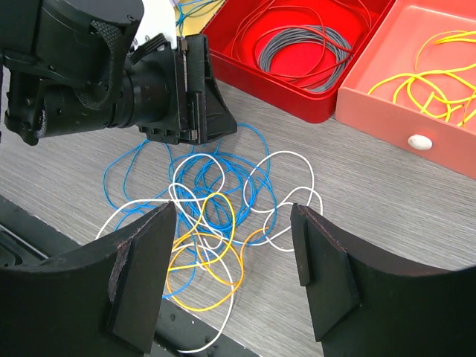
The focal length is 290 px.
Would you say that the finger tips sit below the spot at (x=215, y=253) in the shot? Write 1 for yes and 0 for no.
0
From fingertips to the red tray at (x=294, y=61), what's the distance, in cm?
30.4
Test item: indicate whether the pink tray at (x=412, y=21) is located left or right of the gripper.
right
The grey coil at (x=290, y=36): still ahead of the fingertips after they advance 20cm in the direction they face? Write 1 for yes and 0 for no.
1
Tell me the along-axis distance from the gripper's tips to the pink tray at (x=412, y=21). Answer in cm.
30.8
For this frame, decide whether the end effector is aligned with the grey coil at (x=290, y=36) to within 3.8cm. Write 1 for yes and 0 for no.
0
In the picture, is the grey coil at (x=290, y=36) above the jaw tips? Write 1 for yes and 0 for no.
1
